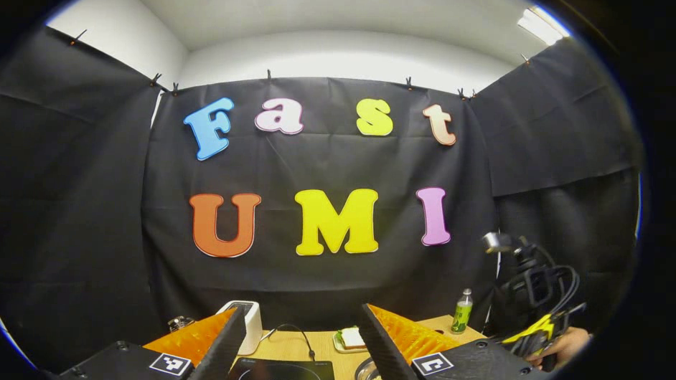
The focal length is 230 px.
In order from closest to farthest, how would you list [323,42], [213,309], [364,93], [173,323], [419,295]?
[173,323]
[213,309]
[419,295]
[364,93]
[323,42]

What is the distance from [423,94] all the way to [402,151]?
1.662 feet

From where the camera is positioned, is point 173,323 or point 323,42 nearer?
point 173,323

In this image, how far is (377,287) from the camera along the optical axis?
3.035 ft

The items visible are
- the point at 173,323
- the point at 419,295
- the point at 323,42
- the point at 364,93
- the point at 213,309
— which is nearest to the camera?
the point at 173,323

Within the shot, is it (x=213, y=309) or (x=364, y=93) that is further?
(x=364, y=93)

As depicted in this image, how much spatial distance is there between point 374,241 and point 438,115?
2.931 ft

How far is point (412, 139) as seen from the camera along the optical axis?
44.05 inches

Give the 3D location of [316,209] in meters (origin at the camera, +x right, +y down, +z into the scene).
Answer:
(-0.092, 0.091, 0.962)

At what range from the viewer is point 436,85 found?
1.278 m

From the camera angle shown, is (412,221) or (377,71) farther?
(377,71)

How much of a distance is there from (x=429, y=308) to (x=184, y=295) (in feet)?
3.919

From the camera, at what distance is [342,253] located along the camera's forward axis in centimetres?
93.4

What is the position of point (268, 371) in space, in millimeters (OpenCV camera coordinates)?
(-163, 539, 398)

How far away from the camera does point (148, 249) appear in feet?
2.445

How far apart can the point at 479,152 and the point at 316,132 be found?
0.964m

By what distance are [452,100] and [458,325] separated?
54.99 inches

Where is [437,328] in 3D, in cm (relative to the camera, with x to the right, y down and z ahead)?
(43.4, 61.7, 71.5)

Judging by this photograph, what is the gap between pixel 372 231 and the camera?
98.5 cm

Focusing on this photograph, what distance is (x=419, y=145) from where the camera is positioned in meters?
1.117

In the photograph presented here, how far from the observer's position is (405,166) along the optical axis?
1.075 m

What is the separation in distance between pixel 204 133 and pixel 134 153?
371 mm

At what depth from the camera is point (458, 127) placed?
1200mm
